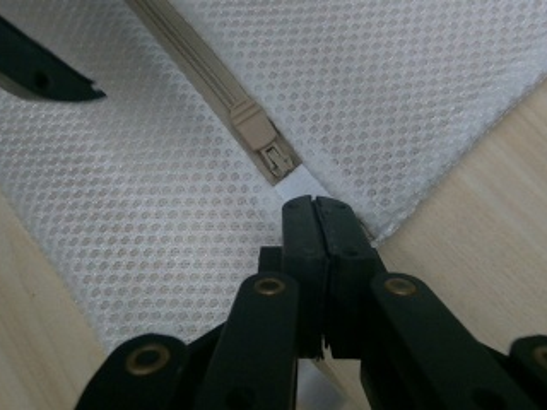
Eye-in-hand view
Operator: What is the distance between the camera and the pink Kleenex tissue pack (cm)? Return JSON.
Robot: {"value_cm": null}
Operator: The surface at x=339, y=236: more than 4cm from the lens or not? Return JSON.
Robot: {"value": true}
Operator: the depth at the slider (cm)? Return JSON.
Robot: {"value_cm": 12.5}
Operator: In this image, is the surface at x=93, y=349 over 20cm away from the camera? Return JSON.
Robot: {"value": false}
